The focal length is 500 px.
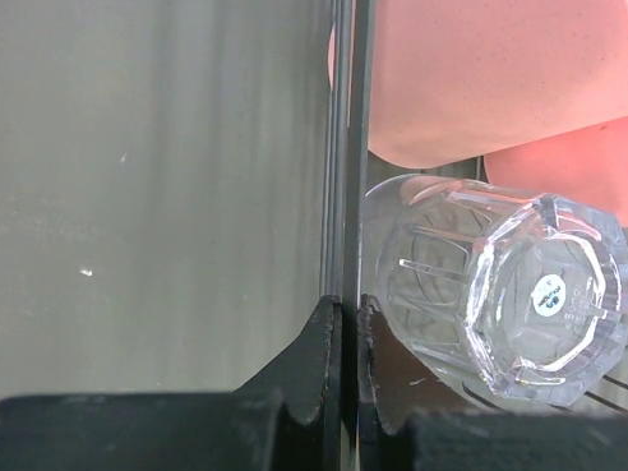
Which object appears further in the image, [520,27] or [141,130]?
[141,130]

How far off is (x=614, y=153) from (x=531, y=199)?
2.17 inches

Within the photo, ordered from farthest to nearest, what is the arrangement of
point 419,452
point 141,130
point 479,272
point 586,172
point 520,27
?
1. point 141,130
2. point 586,172
3. point 479,272
4. point 520,27
5. point 419,452

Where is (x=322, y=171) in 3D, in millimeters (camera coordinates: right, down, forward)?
(4, -30, 237)

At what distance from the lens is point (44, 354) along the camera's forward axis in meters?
0.21

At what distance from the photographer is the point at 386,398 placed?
2.92 inches

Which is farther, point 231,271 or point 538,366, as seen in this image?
point 231,271

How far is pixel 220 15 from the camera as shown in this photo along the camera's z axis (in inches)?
8.58

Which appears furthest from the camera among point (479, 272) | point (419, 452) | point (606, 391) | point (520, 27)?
point (606, 391)

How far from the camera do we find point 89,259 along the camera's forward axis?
0.692 ft

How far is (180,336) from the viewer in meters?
0.22

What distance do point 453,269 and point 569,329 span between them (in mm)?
44

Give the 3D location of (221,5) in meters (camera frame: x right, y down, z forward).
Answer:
(-0.039, -0.099, 0.218)

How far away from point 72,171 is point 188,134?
0.05 metres

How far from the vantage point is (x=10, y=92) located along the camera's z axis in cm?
19.8

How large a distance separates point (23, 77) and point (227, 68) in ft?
0.26

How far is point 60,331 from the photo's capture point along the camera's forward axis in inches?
8.25

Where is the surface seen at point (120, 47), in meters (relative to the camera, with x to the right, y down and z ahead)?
(-0.078, -0.076, 0.207)

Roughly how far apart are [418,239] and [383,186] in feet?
0.18

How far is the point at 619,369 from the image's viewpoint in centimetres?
30.6

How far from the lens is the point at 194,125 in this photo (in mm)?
218

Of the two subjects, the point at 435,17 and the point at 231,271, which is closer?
the point at 435,17

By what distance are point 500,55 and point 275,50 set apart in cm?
12.2
